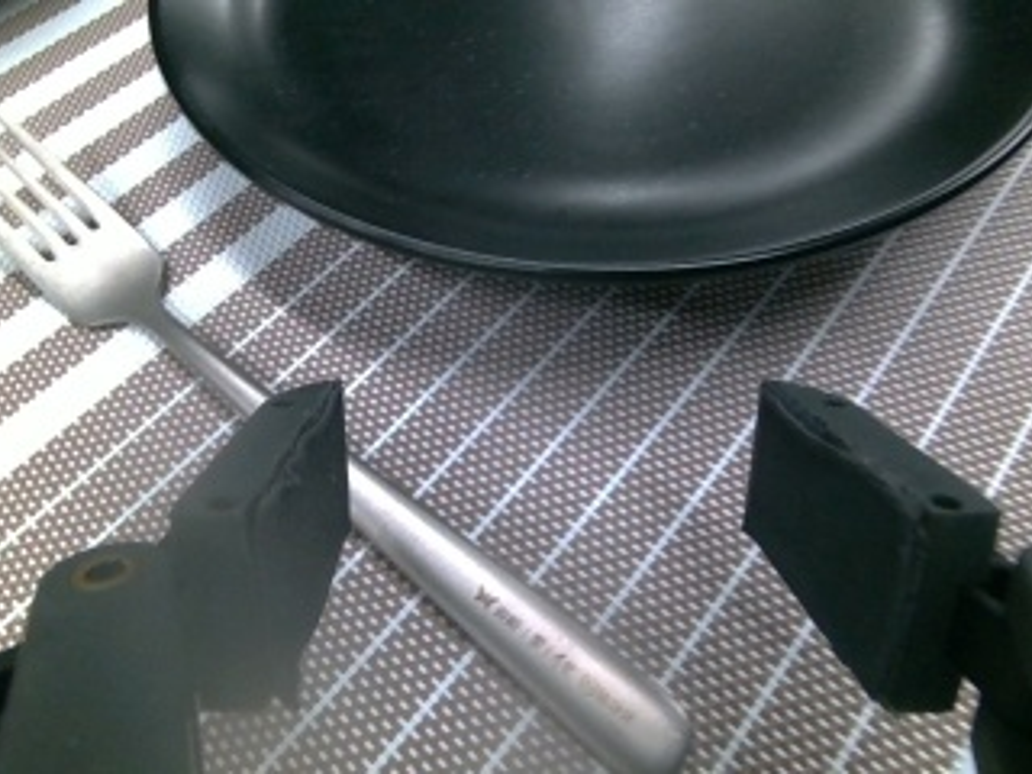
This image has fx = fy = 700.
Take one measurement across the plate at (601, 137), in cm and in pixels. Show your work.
True span ≈ 15.1 cm
Edges: (204, 138), (1027, 138)
Span in pixels = 1027 − 204 = 823 px
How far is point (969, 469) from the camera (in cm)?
12.2
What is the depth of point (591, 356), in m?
0.14
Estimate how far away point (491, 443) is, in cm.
13.0
